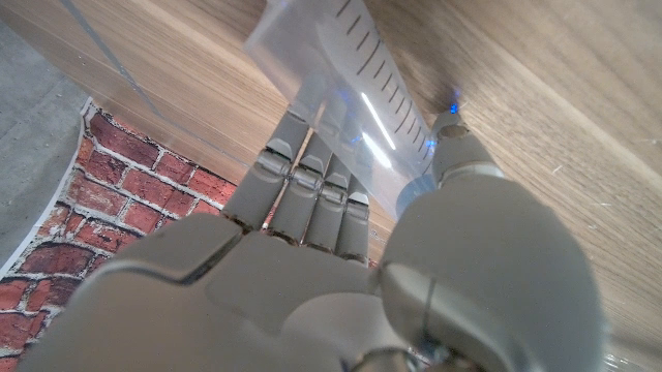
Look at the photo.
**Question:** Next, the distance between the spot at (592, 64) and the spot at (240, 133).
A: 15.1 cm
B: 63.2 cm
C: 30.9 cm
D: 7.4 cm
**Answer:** C: 30.9 cm

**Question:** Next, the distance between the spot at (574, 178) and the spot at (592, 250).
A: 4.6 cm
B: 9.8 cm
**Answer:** B: 9.8 cm

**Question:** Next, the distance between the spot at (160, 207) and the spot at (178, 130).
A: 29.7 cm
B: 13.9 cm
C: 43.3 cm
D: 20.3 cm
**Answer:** A: 29.7 cm

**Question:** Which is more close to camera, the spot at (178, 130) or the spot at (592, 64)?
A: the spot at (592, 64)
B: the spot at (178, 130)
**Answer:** A: the spot at (592, 64)

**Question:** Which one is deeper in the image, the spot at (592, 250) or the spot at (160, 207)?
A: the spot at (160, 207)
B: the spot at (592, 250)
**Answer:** A: the spot at (160, 207)

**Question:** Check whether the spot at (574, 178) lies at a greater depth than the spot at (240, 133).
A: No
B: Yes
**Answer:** A: No

